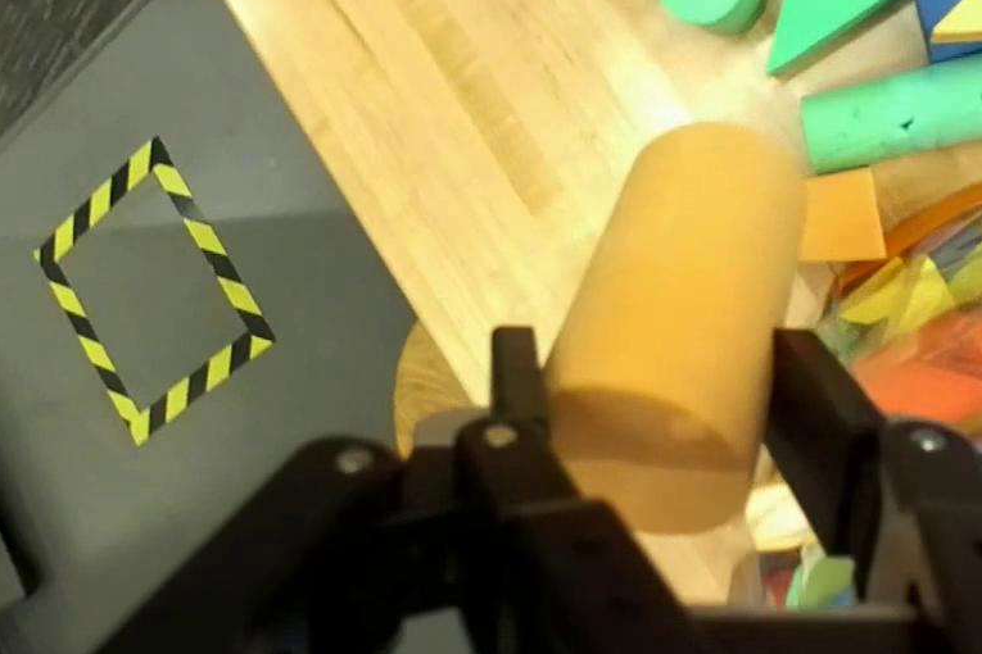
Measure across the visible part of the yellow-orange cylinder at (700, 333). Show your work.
Physical size ≈ 3.4 cm
Edges: (570, 306), (772, 349)
Apparent size = √((772 − 570)² + (349 − 306)²) = 207 px
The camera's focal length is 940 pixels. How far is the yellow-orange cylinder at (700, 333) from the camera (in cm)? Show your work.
Depth = focal length × physical size / apparent size = 940 × 3.4 / 207 = 15.4 cm
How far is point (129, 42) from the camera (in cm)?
199.5
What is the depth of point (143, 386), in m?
2.123
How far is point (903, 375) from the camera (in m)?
0.352
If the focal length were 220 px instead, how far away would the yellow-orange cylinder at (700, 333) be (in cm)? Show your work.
Depth = focal length × physical size / apparent size = 220 × 3.4 / 207 = 3.6 cm
